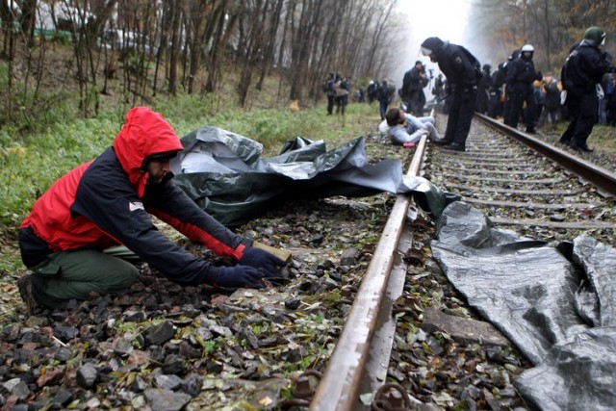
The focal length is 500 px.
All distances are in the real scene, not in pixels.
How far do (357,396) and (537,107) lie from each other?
14.2 metres

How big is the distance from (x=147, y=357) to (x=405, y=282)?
1423mm

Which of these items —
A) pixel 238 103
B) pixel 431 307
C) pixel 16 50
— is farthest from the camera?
pixel 238 103

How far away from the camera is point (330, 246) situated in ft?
12.3

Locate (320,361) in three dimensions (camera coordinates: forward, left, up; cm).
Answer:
(199, -5, -62)

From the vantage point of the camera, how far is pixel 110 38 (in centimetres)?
1138

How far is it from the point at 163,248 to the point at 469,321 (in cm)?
173

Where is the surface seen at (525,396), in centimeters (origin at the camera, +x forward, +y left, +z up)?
(185, -81, -71)

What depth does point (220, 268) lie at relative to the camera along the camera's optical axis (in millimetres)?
2980

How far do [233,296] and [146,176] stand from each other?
892 mm

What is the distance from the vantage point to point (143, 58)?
456 inches

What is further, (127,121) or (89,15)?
(89,15)

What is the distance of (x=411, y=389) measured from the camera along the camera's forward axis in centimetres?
188

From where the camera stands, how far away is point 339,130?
46.3 feet

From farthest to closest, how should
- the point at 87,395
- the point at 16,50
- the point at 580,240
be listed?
the point at 16,50 > the point at 580,240 > the point at 87,395

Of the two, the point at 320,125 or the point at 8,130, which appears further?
the point at 320,125

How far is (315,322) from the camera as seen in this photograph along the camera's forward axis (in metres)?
2.33

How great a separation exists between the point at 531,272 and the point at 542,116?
48.0ft

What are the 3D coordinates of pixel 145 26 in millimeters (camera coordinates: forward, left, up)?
(11469, 3750, 4139)

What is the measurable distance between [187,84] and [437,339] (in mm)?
13673

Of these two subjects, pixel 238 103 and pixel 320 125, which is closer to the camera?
pixel 320 125

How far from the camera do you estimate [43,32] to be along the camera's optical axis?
870 centimetres

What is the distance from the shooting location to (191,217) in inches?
136
